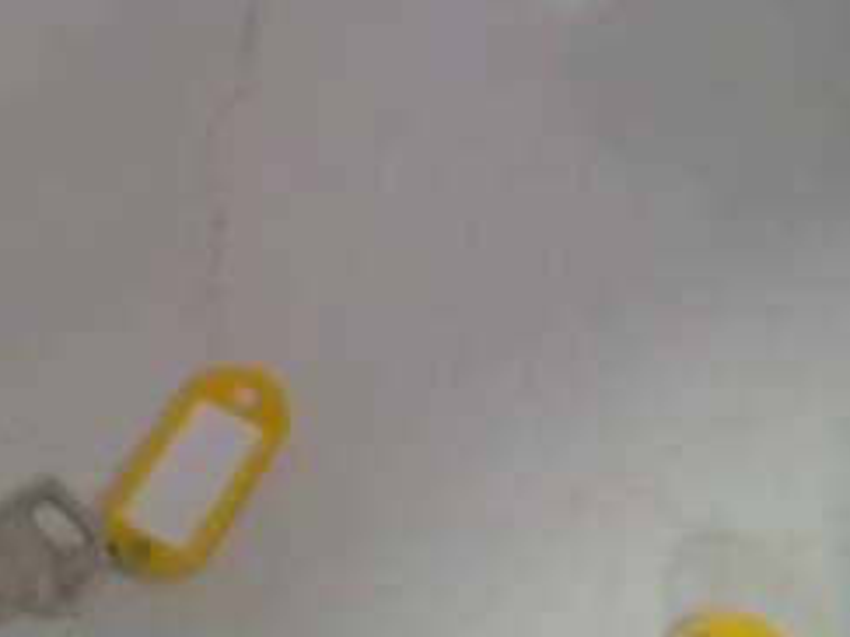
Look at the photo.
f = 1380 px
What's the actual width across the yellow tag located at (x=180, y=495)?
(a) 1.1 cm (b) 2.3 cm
b
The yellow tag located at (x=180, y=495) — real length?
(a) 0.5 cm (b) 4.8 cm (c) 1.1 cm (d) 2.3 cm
b
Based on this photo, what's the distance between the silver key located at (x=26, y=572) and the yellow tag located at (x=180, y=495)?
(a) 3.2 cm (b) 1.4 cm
a
